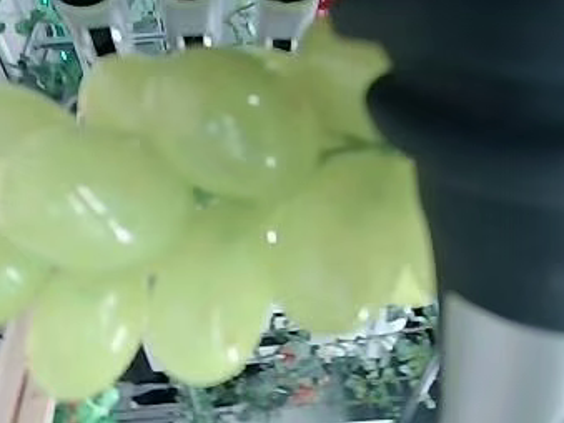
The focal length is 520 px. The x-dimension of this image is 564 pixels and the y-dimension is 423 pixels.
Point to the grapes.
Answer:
[165, 220]

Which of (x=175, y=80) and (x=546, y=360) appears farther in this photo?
(x=175, y=80)

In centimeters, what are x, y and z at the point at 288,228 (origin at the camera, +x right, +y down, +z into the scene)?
(0.1, 0.4, 12.3)

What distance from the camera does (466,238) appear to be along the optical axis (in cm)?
7.2

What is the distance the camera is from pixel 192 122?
4.17 inches

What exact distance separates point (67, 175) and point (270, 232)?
0.047m

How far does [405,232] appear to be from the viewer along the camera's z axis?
117mm

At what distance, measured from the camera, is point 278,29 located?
0.124 m

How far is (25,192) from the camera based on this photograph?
0.315ft

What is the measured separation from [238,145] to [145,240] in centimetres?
2.7

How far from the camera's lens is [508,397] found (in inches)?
3.23

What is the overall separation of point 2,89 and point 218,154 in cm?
7.3

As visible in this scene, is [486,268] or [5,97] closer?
[486,268]

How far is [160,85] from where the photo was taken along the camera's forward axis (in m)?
0.114

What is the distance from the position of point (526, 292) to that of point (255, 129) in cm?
5.9

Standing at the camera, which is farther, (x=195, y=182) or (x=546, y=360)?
(x=195, y=182)

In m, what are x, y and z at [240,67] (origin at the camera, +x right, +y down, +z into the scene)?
(-0.009, -0.030, 0.114)

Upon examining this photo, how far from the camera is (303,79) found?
4.80 inches
